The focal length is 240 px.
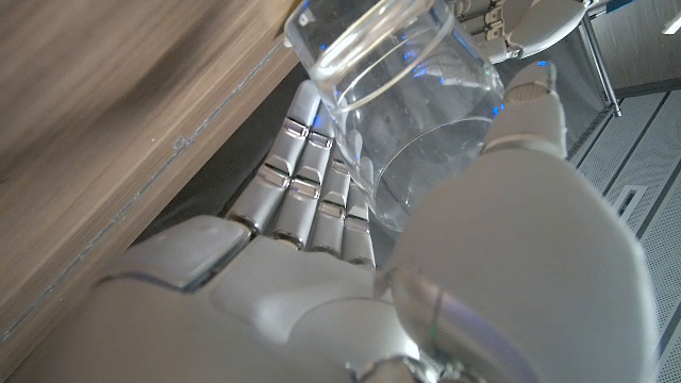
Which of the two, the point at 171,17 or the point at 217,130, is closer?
the point at 171,17

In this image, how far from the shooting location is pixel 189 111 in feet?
0.667

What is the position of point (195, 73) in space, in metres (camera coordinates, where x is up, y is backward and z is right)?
(0.079, -0.159, -0.101)

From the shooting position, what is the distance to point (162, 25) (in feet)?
0.326

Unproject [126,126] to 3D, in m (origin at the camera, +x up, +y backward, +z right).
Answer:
(0.039, -0.137, -0.126)

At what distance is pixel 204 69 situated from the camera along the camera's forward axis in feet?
0.544

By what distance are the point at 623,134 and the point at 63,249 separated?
256.3 cm

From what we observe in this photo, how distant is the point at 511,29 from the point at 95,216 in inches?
18.23

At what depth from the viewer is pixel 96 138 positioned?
12.2 cm

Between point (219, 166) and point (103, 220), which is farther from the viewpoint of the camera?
point (219, 166)

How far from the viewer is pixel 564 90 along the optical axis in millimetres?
809

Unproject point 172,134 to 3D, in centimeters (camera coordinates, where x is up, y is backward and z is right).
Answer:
(5.4, -21.0, -15.3)

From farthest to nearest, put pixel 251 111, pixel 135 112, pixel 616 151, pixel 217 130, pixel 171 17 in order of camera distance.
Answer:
1. pixel 616 151
2. pixel 251 111
3. pixel 217 130
4. pixel 135 112
5. pixel 171 17

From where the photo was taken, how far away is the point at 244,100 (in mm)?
357

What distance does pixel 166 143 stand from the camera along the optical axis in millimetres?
211

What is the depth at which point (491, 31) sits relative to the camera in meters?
0.296

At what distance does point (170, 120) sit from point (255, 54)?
104 mm

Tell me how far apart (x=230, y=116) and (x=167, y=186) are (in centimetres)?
13.1

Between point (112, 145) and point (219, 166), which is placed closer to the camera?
point (112, 145)

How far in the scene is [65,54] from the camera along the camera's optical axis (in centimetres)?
7.4

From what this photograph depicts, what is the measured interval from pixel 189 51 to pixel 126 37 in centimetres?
4.9

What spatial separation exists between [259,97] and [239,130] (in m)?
0.103

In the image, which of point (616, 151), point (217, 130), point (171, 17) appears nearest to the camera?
point (171, 17)
